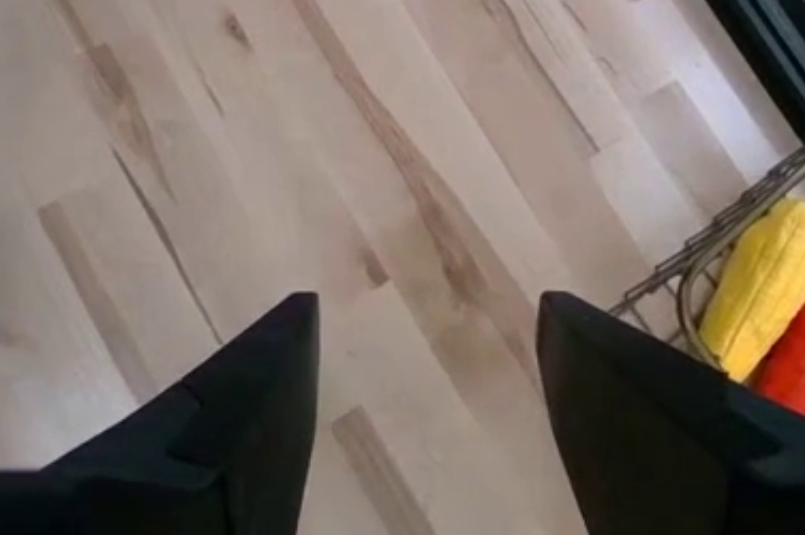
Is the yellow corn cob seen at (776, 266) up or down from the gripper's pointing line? down
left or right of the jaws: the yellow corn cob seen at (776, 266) right
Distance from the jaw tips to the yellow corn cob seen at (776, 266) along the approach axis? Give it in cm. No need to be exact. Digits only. 23
